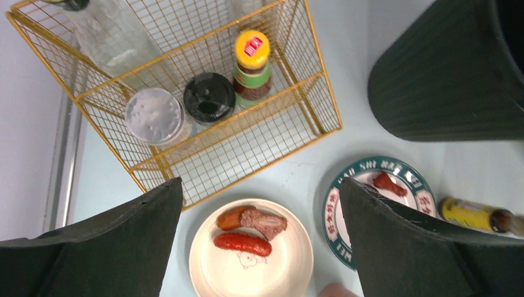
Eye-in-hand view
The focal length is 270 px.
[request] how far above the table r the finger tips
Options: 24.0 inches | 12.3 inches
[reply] 12.3 inches
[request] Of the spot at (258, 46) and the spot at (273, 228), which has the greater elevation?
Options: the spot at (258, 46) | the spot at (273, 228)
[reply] the spot at (258, 46)
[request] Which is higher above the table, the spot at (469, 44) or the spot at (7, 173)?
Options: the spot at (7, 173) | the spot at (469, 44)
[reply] the spot at (469, 44)
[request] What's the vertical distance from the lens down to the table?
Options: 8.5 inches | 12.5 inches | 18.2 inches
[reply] 18.2 inches
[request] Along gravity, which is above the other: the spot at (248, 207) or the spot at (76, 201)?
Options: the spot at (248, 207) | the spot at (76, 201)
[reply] the spot at (248, 207)
